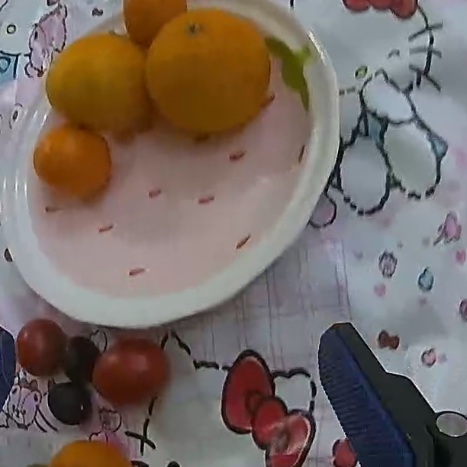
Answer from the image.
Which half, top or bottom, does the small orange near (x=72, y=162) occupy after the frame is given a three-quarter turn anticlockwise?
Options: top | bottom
top
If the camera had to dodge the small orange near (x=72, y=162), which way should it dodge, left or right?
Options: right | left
right
